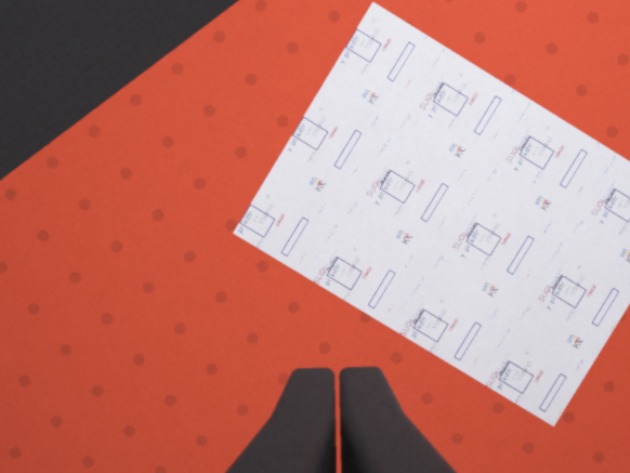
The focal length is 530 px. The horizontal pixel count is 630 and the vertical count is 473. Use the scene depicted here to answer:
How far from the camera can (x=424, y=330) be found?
0.418m

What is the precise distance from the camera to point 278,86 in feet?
1.354

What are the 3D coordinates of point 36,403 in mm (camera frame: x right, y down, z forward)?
(-217, 130, 430)

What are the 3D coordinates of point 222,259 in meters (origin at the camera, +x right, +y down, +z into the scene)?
(-0.072, 0.018, 0.421)

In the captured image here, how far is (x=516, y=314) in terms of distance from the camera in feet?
1.363

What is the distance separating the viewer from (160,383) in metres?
0.427

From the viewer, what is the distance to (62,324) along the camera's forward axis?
0.427 metres

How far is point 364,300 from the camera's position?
1.373 ft

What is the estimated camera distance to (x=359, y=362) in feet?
1.382

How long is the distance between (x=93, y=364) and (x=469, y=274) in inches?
11.93

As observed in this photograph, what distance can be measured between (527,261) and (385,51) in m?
0.199

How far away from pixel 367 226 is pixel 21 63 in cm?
93.2

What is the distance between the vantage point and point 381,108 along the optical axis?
0.411m

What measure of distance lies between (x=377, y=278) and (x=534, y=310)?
12.7 centimetres

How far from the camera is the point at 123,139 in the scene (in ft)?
1.372

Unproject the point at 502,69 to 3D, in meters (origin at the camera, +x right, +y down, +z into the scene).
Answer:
(0.147, -0.130, 0.407)
